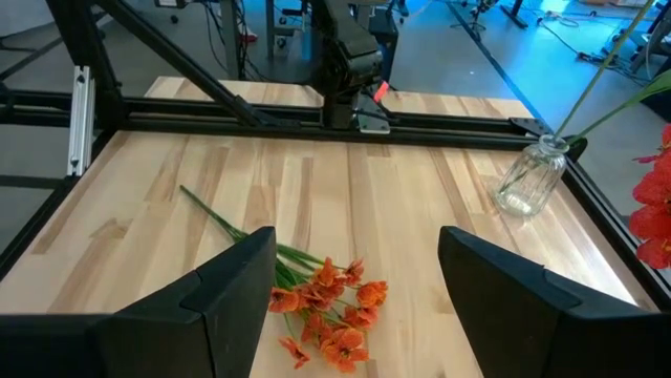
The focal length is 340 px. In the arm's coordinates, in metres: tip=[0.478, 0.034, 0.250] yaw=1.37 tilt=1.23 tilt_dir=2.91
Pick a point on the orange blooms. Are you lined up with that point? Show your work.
Orange blooms: at (343, 344)
Going straight down, the gripper lands: below the picture
Gap right in the picture ≈ 0.013 m
Gap up in the picture ≈ 0.066 m
Picture right, in the arm's axes = (cos(yaw), sin(yaw)) = (cos(1.37), sin(1.37)) = (0.199, 0.980)
Picture up, in the arm's axes = (-sin(yaw), cos(yaw)) = (-0.980, 0.199)
Move = gap right × picture right + gap up × picture up = 0.013 × (0.199, 0.980) + 0.066 × (-0.980, 0.199) = (-0.062, 0.026) m
Goal = tip + move = (0.478, 0.034) + (-0.062, 0.026) = (0.416, 0.060) m
Distance to move = √((-0.062)² + 0.026²) = 0.067 m
Lined up (within 0.02 m)? 0.067 ≥ 0.02, so no
